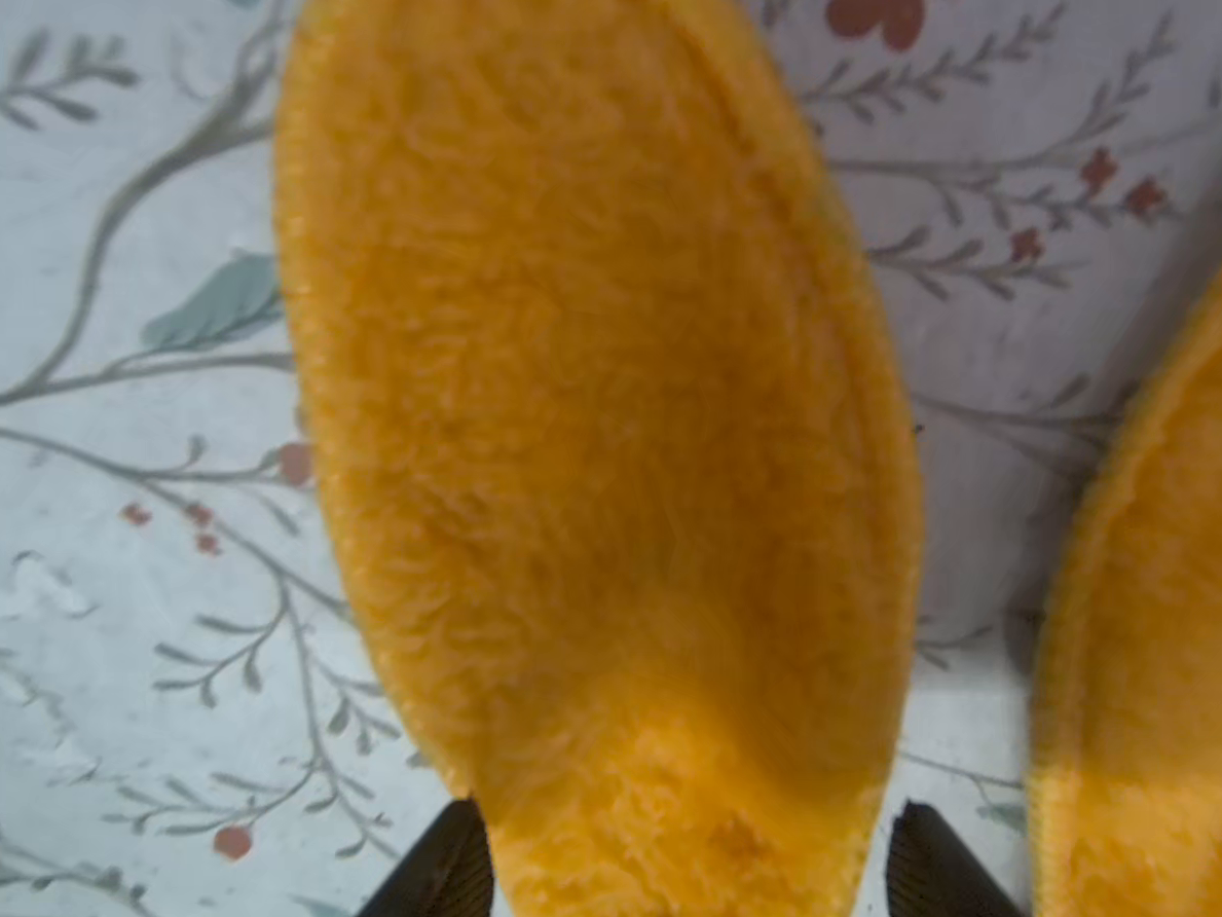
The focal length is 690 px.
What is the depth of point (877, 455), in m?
0.085
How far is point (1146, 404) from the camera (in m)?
0.082
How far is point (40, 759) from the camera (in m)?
0.129
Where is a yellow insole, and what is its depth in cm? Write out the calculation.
Location: (611, 412)
Edge pixels: (336, 553), (905, 408)
Span in pixels = √((905 - 336)² + (553 - 408)²) = 587 px
Actual span ≈ 7.9 cm
Distance from the camera = focal length × actual span / span in pixels = 690 × 7.9 / 587 = 9.3 cm
